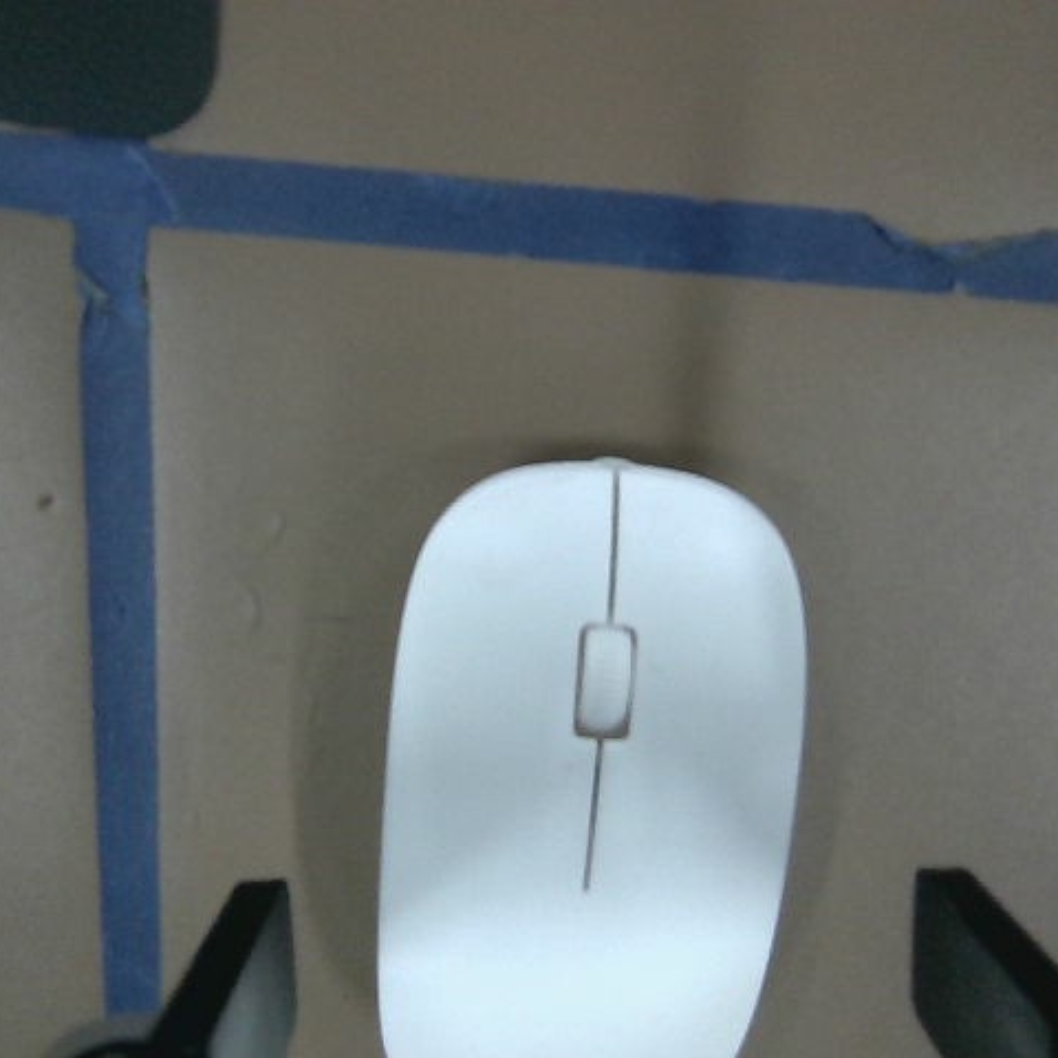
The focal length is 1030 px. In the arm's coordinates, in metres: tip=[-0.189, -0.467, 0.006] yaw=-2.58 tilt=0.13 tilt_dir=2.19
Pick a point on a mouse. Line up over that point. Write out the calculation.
Mouse: at (591, 776)
Spot straight below the gripper: (595, 898)
Error right in the image ≈ -0.002 m
Error up in the image ≈ 0.026 m
Image right, in the arm's axes = (cos(yaw), sin(yaw)) = (cos(-2.58), sin(-2.58)) = (-0.846, -0.533)
Image up, in the arm's axes = (-sin(yaw), cos(yaw)) = (0.533, -0.846)
Move = error right × image right + error up × image up = -0.002 × (-0.846, -0.533) + 0.026 × (0.533, -0.846) = (0.016, -0.021) m
Target = tip + move = (-0.189, -0.467) + (0.016, -0.021) = (-0.173, -0.488) m
Length of the move = √(0.016² + (-0.021)²) = 0.026 m
Lined up before moving (within 0.02 m)? 0.026 ≥ 0.02, so no
